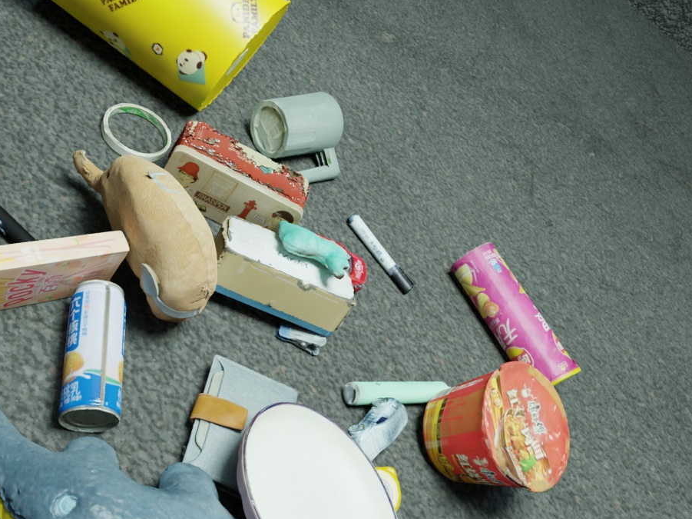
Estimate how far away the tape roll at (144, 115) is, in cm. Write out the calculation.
Edge pixels: (101, 132), (171, 132)
Real span across the line of sight: about 8.6 cm
Span in the image = 171 - 101 = 70 px
Focal length: about 700 px
Depth = focal length * real span / span in the image = 700 * 8.6 / 70 = 86.0 cm
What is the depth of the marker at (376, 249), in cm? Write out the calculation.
Edge pixels: (350, 215), (409, 291)
Real span across the line of sight: about 13.0 cm
Span in the image = sqrt((409 - 350)^2 + (291 - 215)^2) = 96 px
Depth = focal length * real span / span in the image = 700 * 13.0 / 96 = 94.8 cm
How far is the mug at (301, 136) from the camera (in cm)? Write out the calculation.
Edge pixels: (250, 131), (343, 131)
Real span across the line of sight: about 12.8 cm
Span in the image = 343 - 250 = 93 px
Depth = focal length * real span / span in the image = 700 * 12.8 / 93 = 96.3 cm
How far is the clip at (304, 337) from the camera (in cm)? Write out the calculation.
Edge pixels: (276, 329), (323, 346)
Real span across the line of sight: about 5.7 cm
Span in the image = sqrt((323 - 276)^2 + (346 - 329)^2) = 50 px
Depth = focal length * real span / span in the image = 700 * 5.7 / 50 = 79.8 cm
